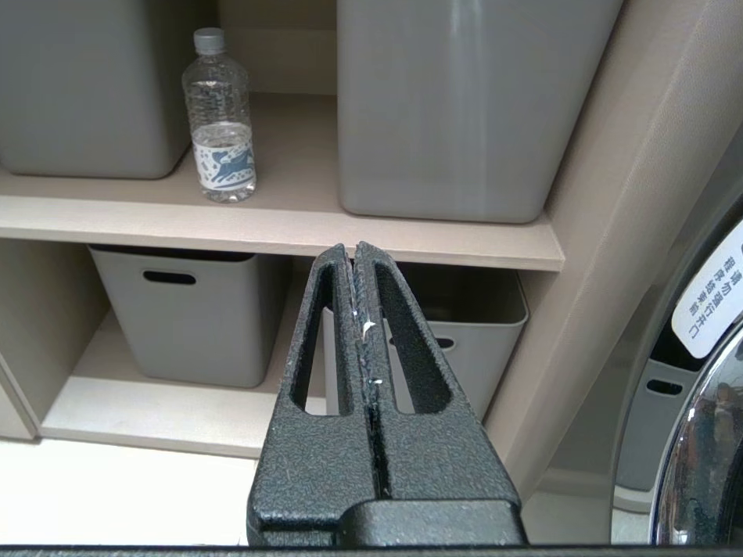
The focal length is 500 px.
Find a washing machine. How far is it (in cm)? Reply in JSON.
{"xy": [709, 356], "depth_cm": 29.2}
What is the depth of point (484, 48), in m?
0.432
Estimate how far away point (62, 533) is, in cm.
73.0
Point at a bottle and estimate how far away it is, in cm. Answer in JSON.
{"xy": [216, 78], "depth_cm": 51.9}
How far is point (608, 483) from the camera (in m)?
0.398
